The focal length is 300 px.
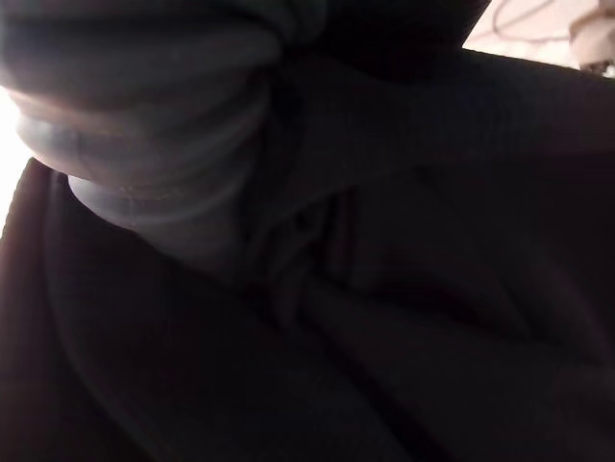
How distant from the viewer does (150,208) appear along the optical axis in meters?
0.063

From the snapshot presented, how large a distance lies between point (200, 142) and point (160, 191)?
14mm

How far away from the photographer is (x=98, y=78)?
42mm

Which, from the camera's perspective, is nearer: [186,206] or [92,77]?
[92,77]

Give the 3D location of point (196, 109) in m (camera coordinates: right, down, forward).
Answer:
(-0.017, -0.023, 0.052)

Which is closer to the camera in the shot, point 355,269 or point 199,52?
point 199,52

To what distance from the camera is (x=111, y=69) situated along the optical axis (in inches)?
1.66

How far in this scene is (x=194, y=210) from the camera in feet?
0.210

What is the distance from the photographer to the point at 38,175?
0.072m

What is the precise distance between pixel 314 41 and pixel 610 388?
0.369 feet

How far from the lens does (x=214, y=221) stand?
0.065 metres

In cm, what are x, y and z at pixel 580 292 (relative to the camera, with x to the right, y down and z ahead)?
(7.4, 1.3, 7.9)

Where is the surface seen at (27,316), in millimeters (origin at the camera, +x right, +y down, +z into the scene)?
(-59, 16, 65)

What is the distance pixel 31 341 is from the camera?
2.51 inches

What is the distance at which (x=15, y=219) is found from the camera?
0.069 meters

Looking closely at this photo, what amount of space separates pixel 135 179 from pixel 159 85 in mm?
19

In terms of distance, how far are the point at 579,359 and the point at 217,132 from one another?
104 mm

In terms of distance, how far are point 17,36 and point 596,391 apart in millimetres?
137

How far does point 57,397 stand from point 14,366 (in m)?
0.012

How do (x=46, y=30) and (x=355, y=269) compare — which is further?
(x=355, y=269)

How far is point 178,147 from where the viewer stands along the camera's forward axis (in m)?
0.054
